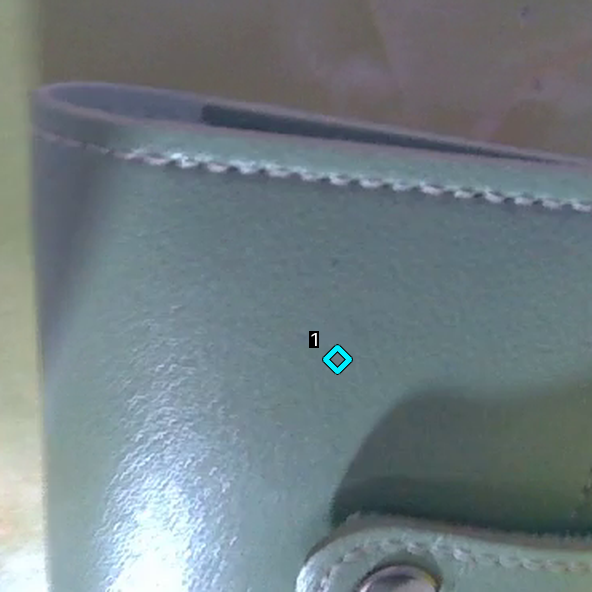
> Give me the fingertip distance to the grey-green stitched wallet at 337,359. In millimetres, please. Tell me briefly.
It measures 35 millimetres.
